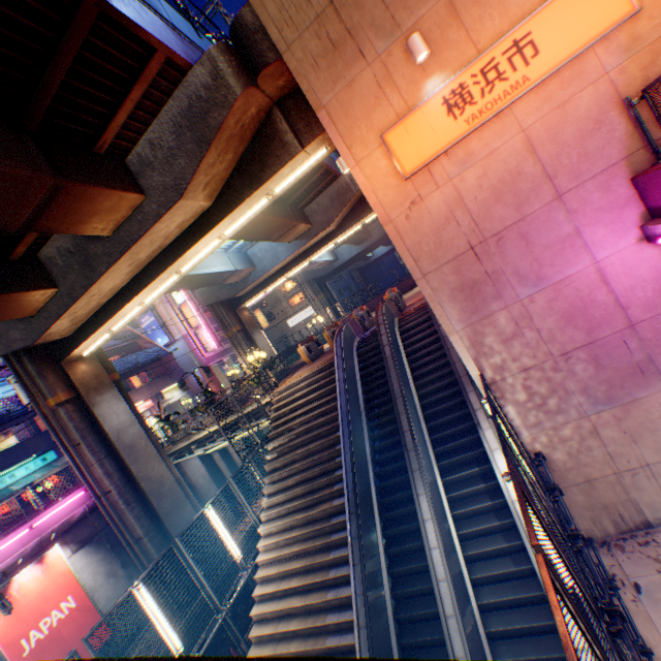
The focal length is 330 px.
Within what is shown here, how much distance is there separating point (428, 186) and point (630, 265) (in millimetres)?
4282

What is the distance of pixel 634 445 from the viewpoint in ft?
23.6

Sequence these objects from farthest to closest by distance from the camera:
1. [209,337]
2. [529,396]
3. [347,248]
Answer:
[347,248] → [209,337] → [529,396]

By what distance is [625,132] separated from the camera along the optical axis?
608 centimetres

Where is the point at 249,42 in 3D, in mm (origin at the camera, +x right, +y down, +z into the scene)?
(-1985, -7044, 8094)

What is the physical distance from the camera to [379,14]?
682 cm

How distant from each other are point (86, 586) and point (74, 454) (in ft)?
17.5

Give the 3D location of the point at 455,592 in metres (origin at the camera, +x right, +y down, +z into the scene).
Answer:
(2.45, 5.12, 6.46)

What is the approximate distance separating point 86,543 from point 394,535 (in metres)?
14.7

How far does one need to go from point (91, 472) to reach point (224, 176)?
13.9 metres

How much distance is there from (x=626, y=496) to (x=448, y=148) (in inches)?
342

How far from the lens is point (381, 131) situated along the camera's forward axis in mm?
7309

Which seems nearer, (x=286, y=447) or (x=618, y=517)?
(x=618, y=517)

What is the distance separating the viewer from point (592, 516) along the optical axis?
7816 mm

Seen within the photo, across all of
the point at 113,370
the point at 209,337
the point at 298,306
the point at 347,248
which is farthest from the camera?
the point at 298,306

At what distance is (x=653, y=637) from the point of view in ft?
19.3

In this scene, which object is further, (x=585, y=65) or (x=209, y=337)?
(x=209, y=337)

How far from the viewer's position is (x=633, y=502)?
7.47m

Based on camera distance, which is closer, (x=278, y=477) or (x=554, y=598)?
(x=554, y=598)

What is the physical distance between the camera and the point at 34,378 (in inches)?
573

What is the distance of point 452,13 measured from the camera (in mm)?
6453

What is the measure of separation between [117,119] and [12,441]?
26.1 m

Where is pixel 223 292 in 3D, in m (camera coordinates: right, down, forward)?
(-8.53, -3.01, 26.38)
